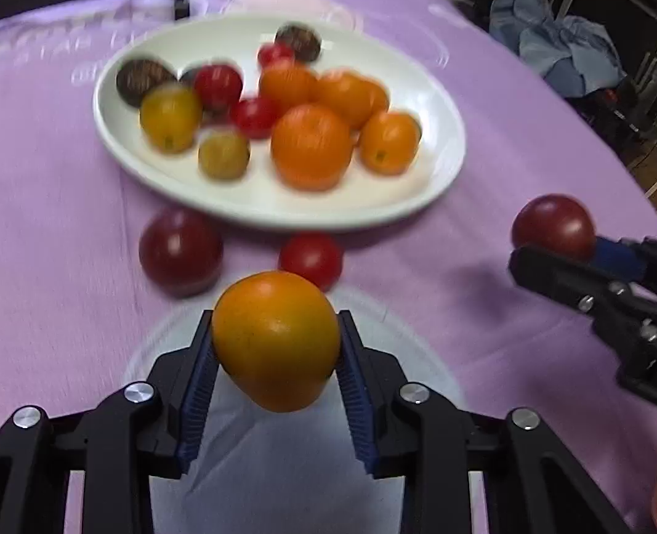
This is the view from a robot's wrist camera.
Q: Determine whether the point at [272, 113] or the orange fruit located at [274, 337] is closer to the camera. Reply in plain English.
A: For the point at [272, 113] versus the orange fruit located at [274, 337], closer to the camera is the orange fruit located at [274, 337].
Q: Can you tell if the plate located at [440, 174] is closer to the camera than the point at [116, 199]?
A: nope
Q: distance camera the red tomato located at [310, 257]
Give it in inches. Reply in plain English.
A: The camera sees the red tomato located at [310, 257] at a depth of 6.7 inches.
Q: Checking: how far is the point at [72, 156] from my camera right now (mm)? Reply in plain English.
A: Along the camera's viewing axis, the point at [72, 156] is 197 millimetres out.
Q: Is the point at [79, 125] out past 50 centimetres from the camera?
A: nope
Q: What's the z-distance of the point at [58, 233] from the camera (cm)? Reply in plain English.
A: Measured from the camera, the point at [58, 233] is 16.8 centimetres away.
